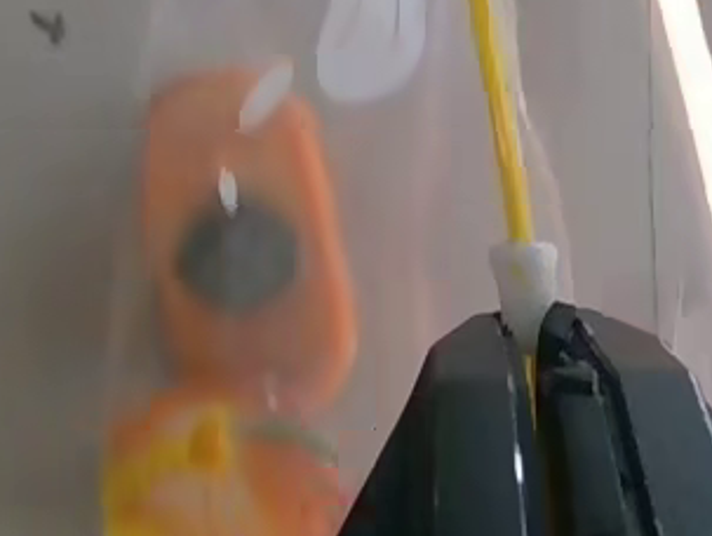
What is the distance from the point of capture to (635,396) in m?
0.071

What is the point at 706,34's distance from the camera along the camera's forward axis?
378 mm

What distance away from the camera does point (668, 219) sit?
340 millimetres

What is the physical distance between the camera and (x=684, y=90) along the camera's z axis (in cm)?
36.1

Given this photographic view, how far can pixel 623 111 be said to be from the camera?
337mm

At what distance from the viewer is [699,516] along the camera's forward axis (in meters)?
0.061

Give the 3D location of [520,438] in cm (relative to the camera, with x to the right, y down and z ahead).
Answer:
(1.2, 1.3, 6.9)

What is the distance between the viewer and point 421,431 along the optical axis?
7.1cm

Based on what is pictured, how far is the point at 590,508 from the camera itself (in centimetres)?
6.4

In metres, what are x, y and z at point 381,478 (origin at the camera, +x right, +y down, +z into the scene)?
(0.002, 0.016, 0.071)

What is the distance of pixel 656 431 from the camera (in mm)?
68

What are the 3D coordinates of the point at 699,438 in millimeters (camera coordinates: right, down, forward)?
(26, 13, 68)
